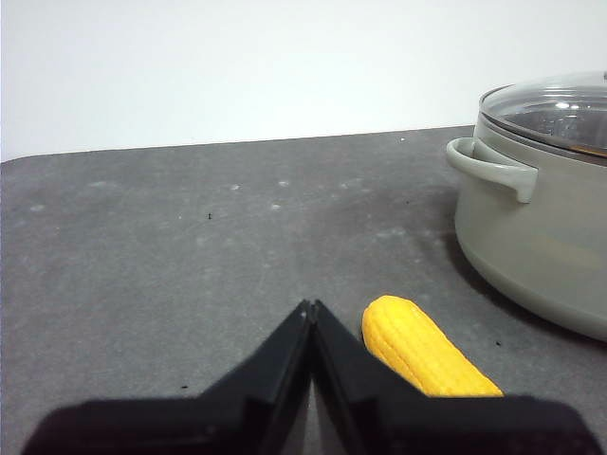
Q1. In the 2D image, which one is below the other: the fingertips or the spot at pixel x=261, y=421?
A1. the spot at pixel x=261, y=421

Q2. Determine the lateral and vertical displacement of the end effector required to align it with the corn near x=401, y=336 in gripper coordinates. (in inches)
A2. right by 2.2 in, then down by 3.2 in

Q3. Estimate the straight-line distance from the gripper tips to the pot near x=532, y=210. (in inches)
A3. approx. 8.5 in

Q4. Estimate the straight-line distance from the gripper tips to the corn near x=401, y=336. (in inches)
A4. approx. 5.8 in

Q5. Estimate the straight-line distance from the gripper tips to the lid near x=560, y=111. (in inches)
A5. approx. 15.0 in

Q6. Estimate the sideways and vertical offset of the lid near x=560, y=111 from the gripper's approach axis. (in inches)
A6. right by 9.1 in, then up by 1.3 in

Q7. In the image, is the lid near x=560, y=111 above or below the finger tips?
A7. above

